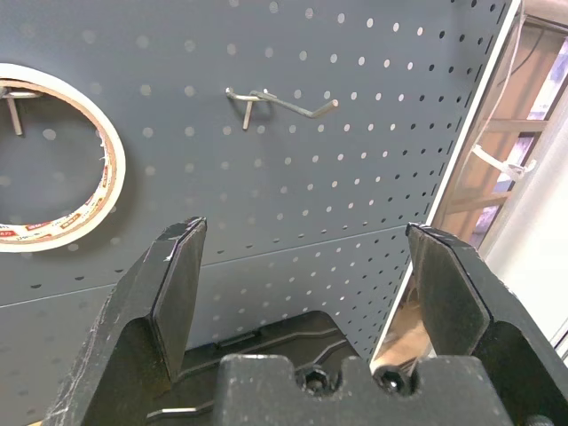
- Quick one: the surface at <324, 71> or the white tape roll at <67, 213>, which is farther out from the camera? Answer in a sentence.
- The more distant is the surface at <324, 71>.
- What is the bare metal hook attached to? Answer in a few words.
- The grey pegboard
- If I drew a straight line from the surface at <437, 323> to the white tape roll at <67, 213>, how long would it be? Tell me briefly.
- Best guess: 20.6 cm.
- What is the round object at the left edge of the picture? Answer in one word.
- Tape
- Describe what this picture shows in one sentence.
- A black gripper is in front of a grey pegboard that has a roll of tape hanging on the left and an empty metal hook near the middle.
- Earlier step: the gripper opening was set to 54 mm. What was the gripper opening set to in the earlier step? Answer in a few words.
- 54 mm
